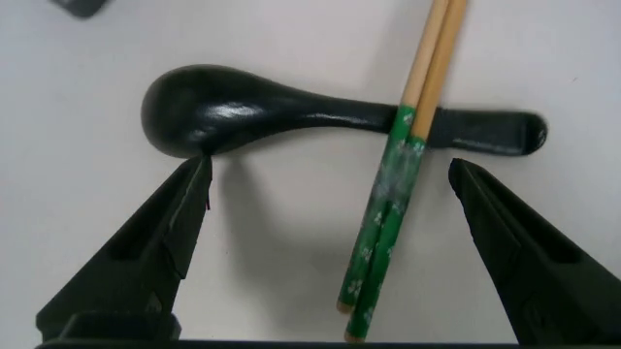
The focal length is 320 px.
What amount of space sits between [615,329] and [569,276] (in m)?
0.01

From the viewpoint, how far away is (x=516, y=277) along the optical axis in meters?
0.09

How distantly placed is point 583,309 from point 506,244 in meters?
0.03

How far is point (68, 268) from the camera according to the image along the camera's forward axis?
0.557 ft

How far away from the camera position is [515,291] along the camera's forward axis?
8.4 centimetres

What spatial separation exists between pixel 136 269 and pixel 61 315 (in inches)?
0.59

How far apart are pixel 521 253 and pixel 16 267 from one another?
0.24 m

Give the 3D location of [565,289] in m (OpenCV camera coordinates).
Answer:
(0.056, 0.025, 0.068)

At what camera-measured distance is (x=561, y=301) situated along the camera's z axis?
0.227 ft

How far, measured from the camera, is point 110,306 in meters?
0.06

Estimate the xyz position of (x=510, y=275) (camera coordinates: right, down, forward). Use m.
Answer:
(0.056, 0.028, 0.086)

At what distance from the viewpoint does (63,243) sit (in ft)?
0.55

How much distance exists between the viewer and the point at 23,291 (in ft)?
0.57

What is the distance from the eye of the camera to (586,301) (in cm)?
6.5

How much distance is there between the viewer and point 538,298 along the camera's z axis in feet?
0.25

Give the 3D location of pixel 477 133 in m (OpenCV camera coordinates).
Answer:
(0.071, -0.017, 0.131)

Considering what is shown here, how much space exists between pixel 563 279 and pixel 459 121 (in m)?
0.08
